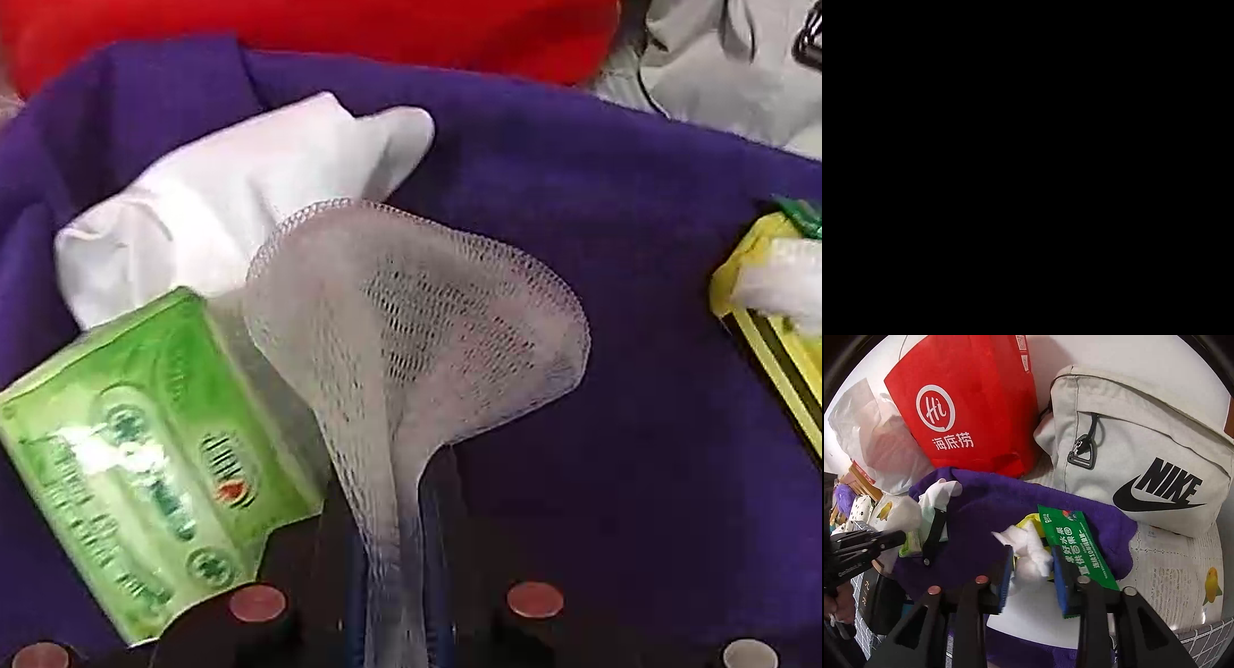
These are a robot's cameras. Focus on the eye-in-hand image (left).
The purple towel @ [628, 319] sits 0.230 meters from the camera.
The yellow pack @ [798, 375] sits 0.211 meters from the camera.
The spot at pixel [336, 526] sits 0.096 meters from the camera.
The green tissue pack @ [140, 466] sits 0.128 meters from the camera.
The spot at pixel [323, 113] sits 0.170 meters from the camera.
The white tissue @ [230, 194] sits 0.164 meters from the camera.
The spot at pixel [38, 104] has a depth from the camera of 0.172 meters.
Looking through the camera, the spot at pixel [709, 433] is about 0.216 meters away.
